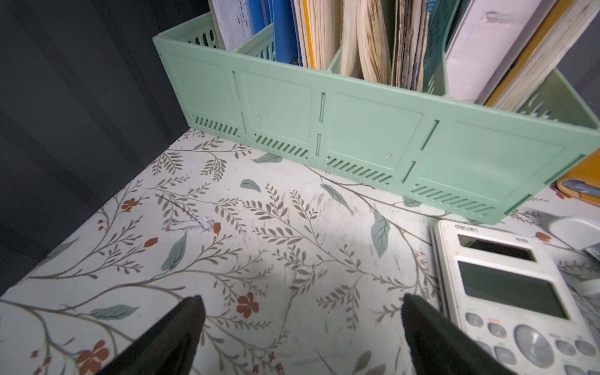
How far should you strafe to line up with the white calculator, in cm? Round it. Right by 13 cm
